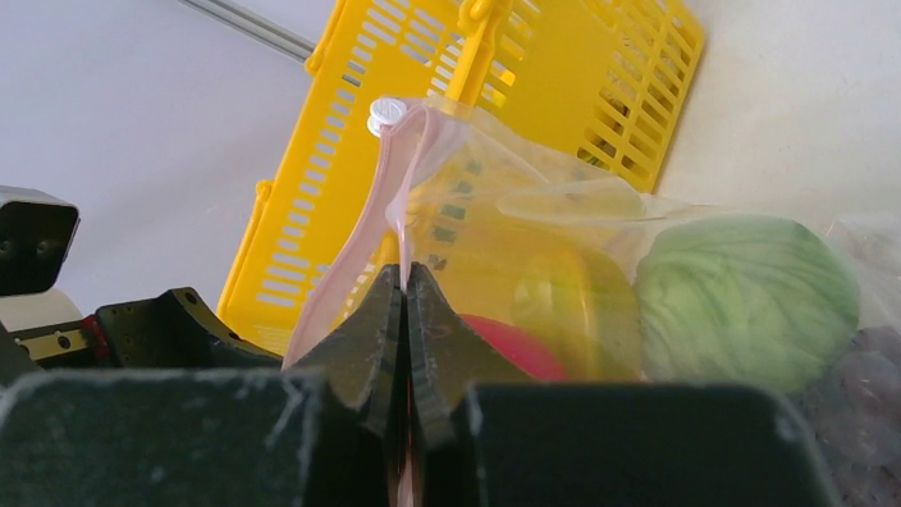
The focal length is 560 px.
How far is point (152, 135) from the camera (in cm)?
86.1
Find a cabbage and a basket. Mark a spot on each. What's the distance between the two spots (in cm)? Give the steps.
Cabbage: pixel (746, 288), depth ≈ 24.3 cm
Basket: pixel (510, 9), depth ≈ 33.4 cm
Difference across the image ≈ 17.9 cm
Depth difference = 33.4 - 24.3 = 9.1 cm
Distance = √(difference across the image² + depth difference²) = √(17.9² + 9.1²) = 20.1 cm
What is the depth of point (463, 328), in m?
0.10
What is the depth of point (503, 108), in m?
0.36
